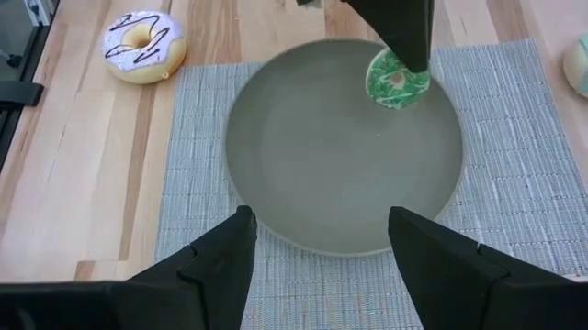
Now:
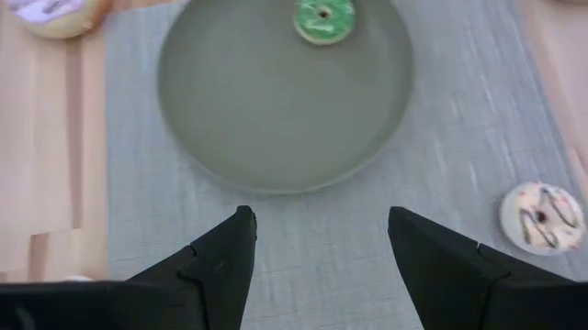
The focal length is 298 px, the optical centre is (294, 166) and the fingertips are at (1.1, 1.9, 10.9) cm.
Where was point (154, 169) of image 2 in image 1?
[205, 212]
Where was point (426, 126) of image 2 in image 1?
[468, 204]
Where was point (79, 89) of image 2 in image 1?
[146, 129]
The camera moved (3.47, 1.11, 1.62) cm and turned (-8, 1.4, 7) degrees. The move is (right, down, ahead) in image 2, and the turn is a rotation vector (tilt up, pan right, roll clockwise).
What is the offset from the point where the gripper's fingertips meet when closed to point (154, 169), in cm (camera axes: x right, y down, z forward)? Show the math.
Match in image 1: (205, 212)
Lens distortion: small
Without the rotation = (205, 212) rotated by (8, -1.4, -7) degrees = (202, 181)
Parallax in x = 202 - 154 = 48 px
Pixels from centre = 202 - 294 = -92 px
Depth = (focal length × move right - pixels from centre × move ahead) / parallax = (298 × 3.47 - (-92) × 1.62) / 48 = (1034.06 - (-149.04)) / 48 = 1183.1 / 48 = 24.6 cm
Right of the camera = (x - centre x) × depth / focal length = (154 - 294) × 24.6 / 298 = -11.6 cm
Down from the camera = (y - centre y) × depth / focal length = (169 - 166) × 24.6 / 298 = 0.2 cm
Offset = (right, down, depth) - fingertips = (-11.6, 0.2, 24.6) - (1.1, 1.9, 10.9) = (-12.7, -1.7, 13.7) cm
Would the fingertips close on that exact spot? no
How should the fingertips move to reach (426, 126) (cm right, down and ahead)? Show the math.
Match in image 1: (468, 204)
Lens distortion: small
Without the rotation = (468, 204) rotated by (8, -1.4, -7) degrees = (459, 141)
Parallax in x = 459 - 426 = 33 px
Pixels from centre = 459 - 294 = 165 px
Depth = (focal length × move right - pixels from centre × move ahead) / parallax = (298 × 3.47 - 165 × 1.62) / 33 = (1034.06 - 267.3) / 33 = 766.76 / 33 = 23.2 cm
Right of the camera = (x - centre x) × depth / focal length = (426 - 294) × 23.2 / 298 = 10.3 cm
Down from the camera = (y - centre y) × depth / focal length = (126 - 166) × 23.2 / 298 = -3.1 cm
Offset = (right, down, depth) - fingertips = (10.3, -3.1, 23.2) - (1.1, 1.9, 10.9) = (9.2, -5.0, 12.3) cm
Would the fingertips close on that exact spot? no
